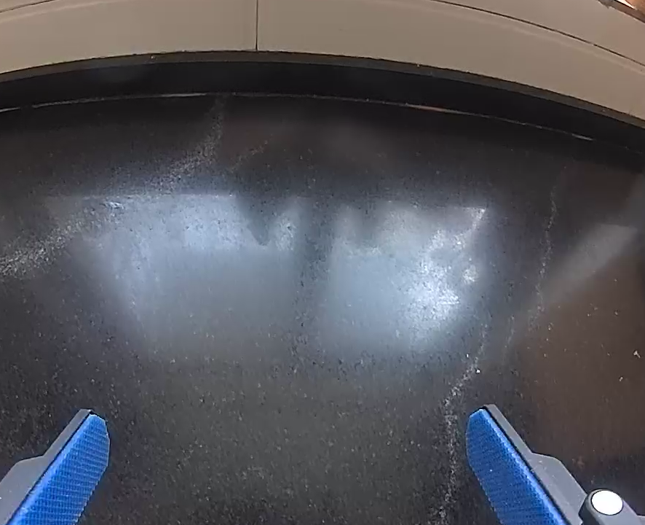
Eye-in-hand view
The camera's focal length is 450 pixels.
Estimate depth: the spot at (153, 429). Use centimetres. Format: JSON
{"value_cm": 23.6}
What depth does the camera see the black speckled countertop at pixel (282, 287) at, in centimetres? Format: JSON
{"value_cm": 29.8}
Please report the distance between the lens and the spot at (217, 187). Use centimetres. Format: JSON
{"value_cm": 33.8}
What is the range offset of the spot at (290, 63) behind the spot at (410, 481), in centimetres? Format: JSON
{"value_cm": 14.4}
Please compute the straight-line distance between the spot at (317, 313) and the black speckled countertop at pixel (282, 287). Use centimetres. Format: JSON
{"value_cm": 3.0}
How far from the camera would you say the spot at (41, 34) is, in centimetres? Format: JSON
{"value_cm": 32.7}
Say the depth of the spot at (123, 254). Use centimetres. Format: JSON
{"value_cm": 29.7}
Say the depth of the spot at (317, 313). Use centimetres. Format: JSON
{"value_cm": 29.1}
